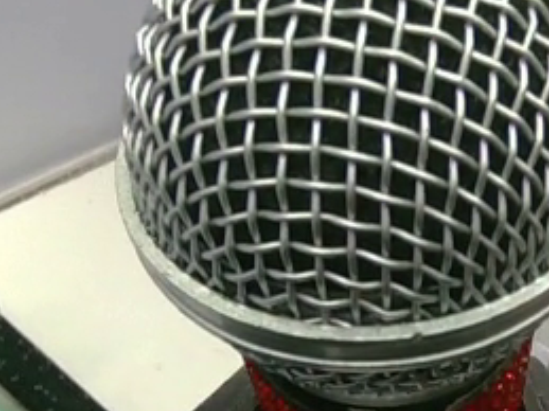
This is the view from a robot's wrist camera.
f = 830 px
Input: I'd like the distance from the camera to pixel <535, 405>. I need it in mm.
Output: ~109 mm
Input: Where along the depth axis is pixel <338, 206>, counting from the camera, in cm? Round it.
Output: ~7 cm
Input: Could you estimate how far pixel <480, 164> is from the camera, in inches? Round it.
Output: ~3 in
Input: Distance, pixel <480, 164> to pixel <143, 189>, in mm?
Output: ~31 mm
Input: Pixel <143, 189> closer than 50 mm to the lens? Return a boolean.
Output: false
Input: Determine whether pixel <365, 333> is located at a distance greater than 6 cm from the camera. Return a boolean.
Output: true
